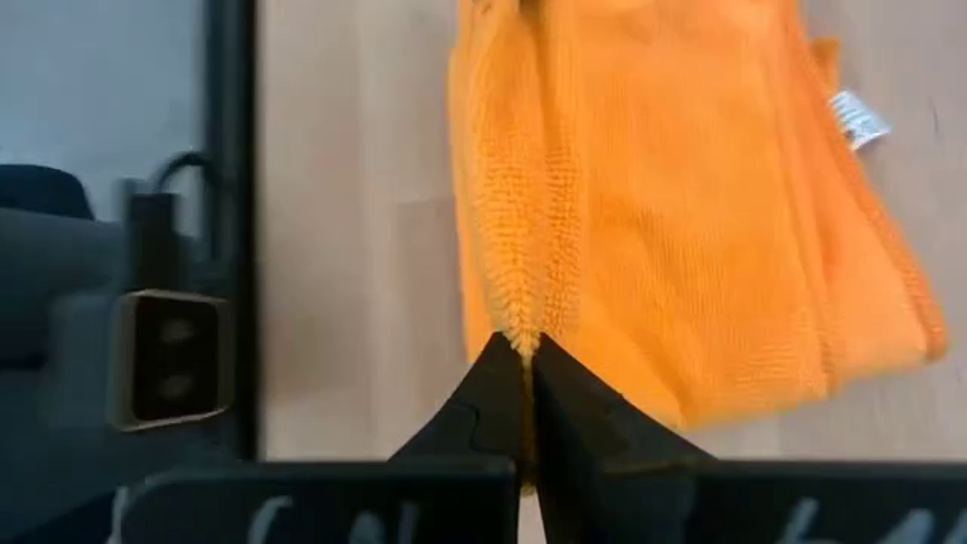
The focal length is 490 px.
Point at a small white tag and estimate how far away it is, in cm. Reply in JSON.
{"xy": [865, 127], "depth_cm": 17.2}
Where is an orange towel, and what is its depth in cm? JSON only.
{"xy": [680, 239], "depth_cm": 17.7}
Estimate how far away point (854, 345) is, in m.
0.163
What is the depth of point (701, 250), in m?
0.176
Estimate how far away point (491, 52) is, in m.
0.123
